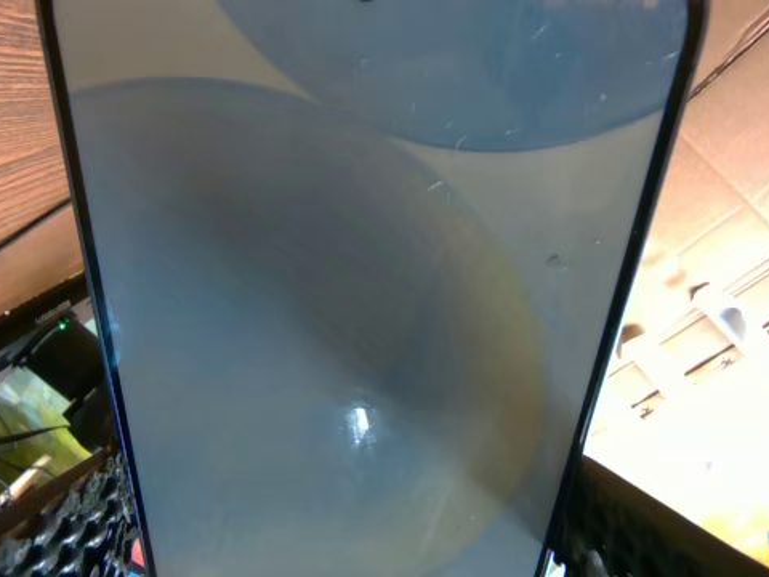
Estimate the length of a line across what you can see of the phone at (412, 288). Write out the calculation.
Real size ≈ 7.5 cm
Endpoints: (90, 288), (628, 288)
Apparent size = 628 − 90 = 538 px
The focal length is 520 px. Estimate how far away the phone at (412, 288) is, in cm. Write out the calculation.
Distance from the camera = focal length × real size / apparent size = 520 × 7.5 / 538 = 7.2 cm
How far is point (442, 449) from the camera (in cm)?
8.3
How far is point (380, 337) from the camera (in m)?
0.076
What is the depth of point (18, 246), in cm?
39.2
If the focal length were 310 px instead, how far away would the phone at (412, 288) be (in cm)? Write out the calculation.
Distance from the camera = focal length × real size / apparent size = 310 × 7.5 / 538 = 4.3 cm
